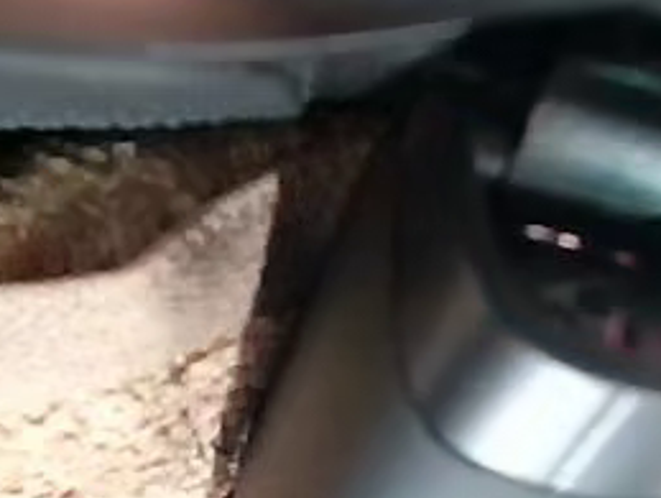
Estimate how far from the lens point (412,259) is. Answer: It's 0.067 m away.
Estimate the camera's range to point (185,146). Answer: Estimated at 0.077 m.
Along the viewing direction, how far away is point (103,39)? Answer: 0.062 m from the camera.
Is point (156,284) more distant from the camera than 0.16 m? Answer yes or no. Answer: no
